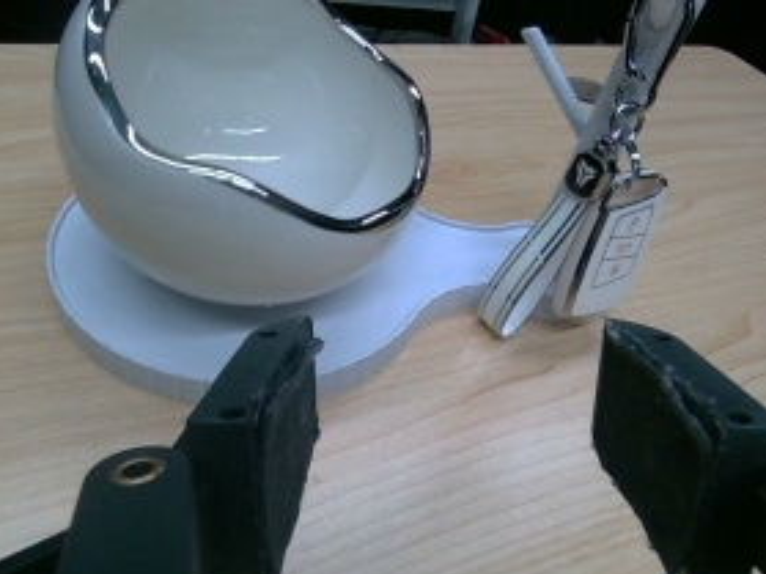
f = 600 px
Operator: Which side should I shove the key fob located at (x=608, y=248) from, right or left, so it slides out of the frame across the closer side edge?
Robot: left
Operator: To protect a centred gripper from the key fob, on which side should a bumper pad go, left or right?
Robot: right
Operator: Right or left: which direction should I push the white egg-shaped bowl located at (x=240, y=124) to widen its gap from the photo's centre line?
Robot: left
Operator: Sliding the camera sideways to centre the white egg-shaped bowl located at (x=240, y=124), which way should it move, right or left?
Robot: left
